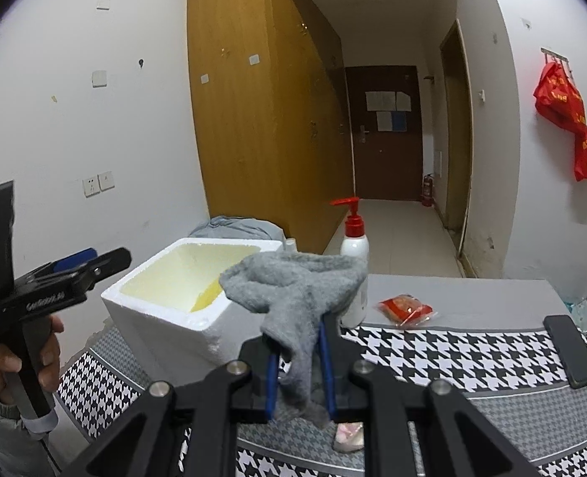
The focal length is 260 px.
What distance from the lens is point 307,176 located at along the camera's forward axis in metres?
1.821

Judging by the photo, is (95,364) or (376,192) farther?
(376,192)

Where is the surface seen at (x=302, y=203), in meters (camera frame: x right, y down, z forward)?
(0.062, -0.242, 1.766)

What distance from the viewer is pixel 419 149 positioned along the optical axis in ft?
10.583

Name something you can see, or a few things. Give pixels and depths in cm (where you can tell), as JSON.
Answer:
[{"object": "black phone", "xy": [571, 352]}, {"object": "foam box", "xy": [164, 327], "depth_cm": 20.0}, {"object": "grey fluffy sock", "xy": [294, 289], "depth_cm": 11.0}, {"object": "white pump bottle", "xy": [355, 252]}, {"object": "red snack packet", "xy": [407, 308], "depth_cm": 37.2}]

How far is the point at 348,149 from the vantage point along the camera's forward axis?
3352 millimetres

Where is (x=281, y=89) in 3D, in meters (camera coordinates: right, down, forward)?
(-0.076, -0.881, 1.340)

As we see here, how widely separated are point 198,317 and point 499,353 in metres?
0.407

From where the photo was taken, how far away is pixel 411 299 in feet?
1.279

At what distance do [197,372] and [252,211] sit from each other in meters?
1.427

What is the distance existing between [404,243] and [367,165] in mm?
1738

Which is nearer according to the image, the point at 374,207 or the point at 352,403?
the point at 352,403

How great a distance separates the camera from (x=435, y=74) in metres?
2.291

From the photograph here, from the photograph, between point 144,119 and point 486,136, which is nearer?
point 144,119

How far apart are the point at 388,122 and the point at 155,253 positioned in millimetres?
3378

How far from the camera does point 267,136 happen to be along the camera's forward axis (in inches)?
53.72

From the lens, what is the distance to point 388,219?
2.962m

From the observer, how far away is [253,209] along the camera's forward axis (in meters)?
1.595
